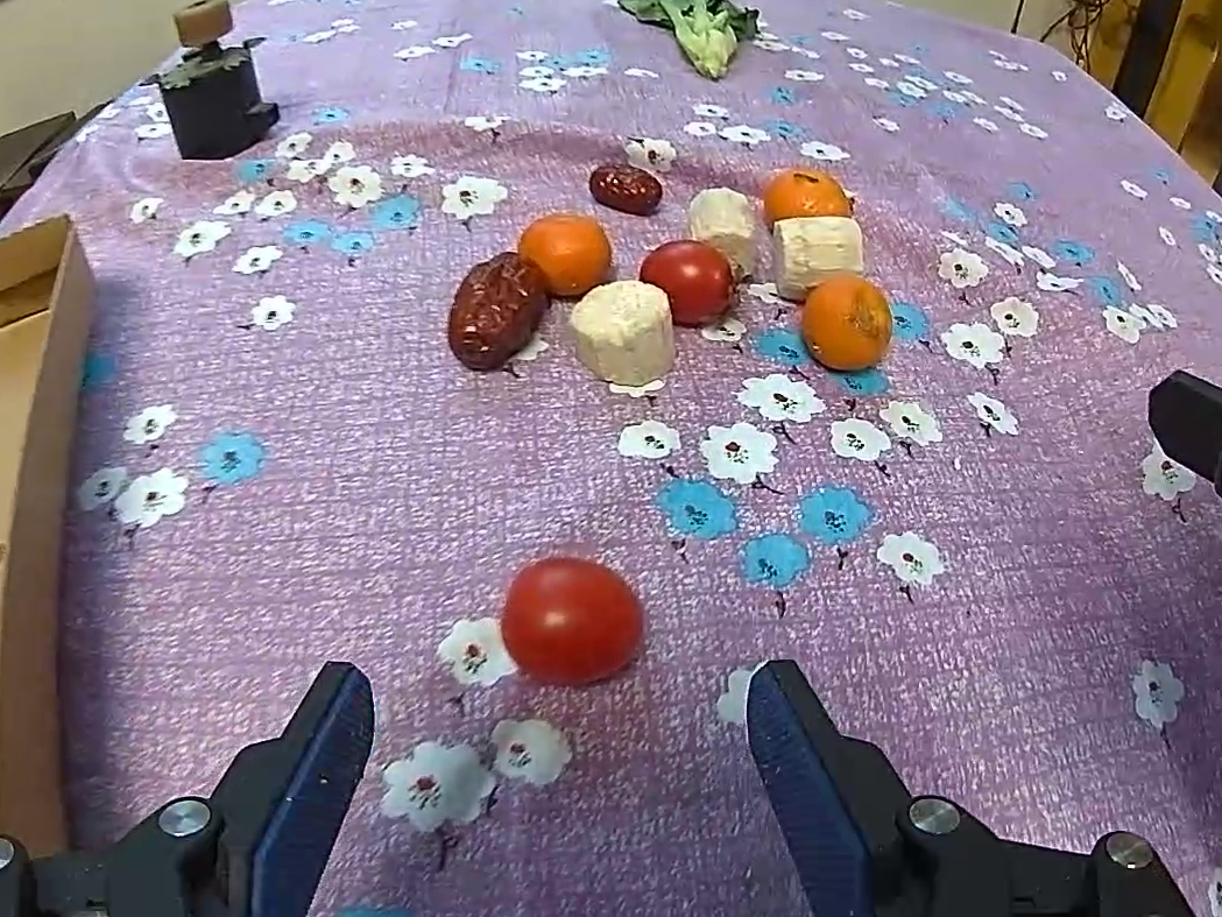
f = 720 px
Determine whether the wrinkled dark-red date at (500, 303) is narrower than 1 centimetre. No.
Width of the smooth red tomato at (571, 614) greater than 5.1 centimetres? No.
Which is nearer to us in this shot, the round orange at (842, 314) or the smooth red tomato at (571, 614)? The smooth red tomato.
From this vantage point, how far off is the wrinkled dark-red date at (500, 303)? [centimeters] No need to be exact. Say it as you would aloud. Twenty-two centimetres.
